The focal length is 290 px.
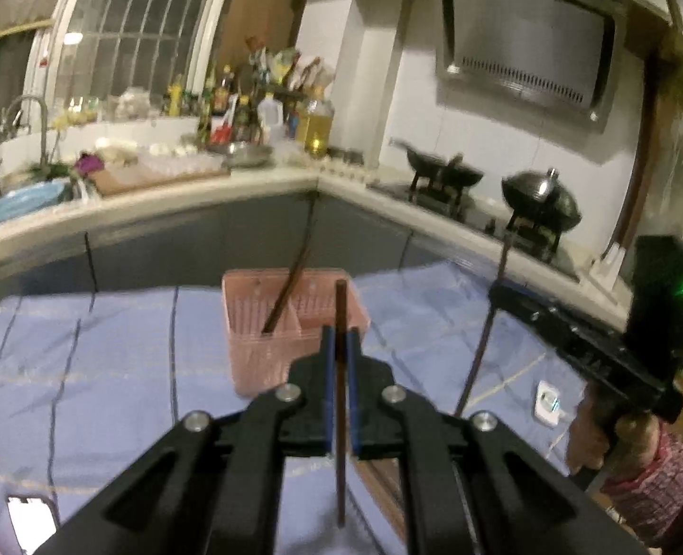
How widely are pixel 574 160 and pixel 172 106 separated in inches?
64.99

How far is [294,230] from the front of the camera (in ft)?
3.30

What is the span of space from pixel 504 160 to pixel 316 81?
90.6 cm

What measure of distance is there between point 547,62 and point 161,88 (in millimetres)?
1608

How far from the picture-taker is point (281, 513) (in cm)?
21.2

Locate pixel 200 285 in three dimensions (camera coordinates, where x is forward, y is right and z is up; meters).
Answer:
(0.752, -0.394, -0.025)

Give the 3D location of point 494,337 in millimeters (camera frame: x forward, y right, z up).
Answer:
(546, 320, -126)

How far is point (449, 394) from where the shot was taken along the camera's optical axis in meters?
0.39

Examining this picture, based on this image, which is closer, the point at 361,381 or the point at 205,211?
the point at 361,381

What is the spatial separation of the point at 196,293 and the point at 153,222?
25.1 centimetres

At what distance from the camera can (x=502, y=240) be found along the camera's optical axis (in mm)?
760

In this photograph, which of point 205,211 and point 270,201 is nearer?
point 205,211

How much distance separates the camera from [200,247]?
0.71m

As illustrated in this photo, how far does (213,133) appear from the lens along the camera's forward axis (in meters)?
1.01

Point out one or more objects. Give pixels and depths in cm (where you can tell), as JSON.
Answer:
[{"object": "dark brown chopstick", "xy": [340, 301]}, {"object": "white power socket", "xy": [548, 403], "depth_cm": 39.1}, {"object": "blue checked cloth", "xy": [97, 348], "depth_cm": 28.9}, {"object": "counter", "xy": [192, 197], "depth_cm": 62.0}, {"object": "pink slotted basket", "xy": [258, 348], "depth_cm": 28.4}]

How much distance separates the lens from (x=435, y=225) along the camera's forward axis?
0.79 metres

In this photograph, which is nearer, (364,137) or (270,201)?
(270,201)

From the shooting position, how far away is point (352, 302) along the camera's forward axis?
376mm
